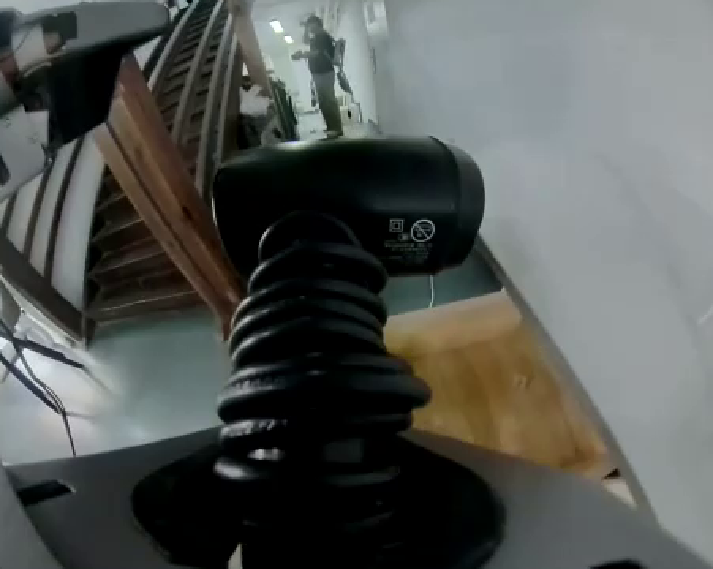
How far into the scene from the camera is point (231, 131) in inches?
54.84

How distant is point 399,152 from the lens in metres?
0.123

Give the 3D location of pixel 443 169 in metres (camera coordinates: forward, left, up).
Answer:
(0.124, -0.048, 0.062)

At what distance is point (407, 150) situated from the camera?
12.4 cm

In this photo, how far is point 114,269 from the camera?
1.129 metres

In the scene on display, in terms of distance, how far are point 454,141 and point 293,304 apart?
1559 millimetres

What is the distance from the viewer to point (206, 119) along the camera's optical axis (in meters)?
0.942

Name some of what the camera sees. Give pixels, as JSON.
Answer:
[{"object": "ribbed handle", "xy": [312, 370]}]

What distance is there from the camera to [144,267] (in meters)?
1.183

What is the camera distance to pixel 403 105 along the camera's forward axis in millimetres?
1921

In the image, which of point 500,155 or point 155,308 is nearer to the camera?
point 500,155

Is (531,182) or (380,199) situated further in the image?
(531,182)

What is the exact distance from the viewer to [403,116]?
199.7 centimetres

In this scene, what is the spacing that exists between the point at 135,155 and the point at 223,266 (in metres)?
0.497

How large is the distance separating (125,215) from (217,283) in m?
1.233

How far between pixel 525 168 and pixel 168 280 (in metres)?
1.855

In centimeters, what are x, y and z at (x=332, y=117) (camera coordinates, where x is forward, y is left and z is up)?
(337.0, 30.1, 260.7)

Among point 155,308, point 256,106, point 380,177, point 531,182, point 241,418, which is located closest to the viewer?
point 241,418
